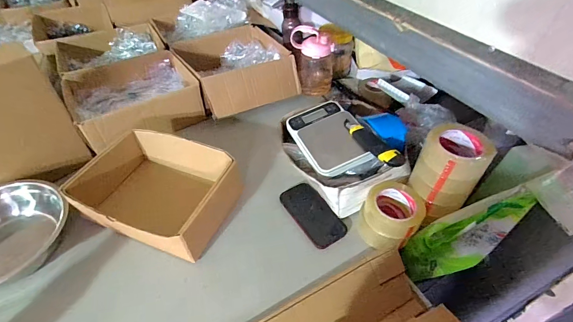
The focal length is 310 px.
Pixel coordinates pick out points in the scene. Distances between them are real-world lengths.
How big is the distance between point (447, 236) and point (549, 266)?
1.008 feet

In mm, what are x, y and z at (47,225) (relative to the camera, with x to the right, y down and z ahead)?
(-516, 138, 668)

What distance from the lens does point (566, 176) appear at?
1.462ft

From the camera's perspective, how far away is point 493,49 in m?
0.500

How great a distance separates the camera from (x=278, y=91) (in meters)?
0.965

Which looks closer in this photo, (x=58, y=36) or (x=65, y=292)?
(x=65, y=292)

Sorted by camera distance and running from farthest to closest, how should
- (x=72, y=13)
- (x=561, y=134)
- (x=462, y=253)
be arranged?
1. (x=72, y=13)
2. (x=462, y=253)
3. (x=561, y=134)

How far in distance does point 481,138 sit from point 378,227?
254 mm

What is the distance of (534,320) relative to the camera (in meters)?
0.590

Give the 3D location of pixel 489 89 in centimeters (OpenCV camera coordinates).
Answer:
(34.5, -12.2, 53.2)

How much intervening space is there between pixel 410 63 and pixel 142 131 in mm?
633

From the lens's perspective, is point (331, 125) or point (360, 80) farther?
point (360, 80)

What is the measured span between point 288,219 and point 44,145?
586 mm

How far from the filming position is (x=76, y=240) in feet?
2.082

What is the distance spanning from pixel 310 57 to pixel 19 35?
3.752 ft

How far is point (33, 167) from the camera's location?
702 mm

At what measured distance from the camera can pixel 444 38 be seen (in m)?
0.565

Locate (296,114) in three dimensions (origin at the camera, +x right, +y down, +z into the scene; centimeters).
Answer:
(2.7, -12.1, 80.1)

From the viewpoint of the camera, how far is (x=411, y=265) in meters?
0.700

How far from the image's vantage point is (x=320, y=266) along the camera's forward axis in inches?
27.19

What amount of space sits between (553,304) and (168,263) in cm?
71.9

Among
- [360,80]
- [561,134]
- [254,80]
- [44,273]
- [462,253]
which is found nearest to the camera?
[561,134]

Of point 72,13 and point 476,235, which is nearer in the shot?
point 476,235
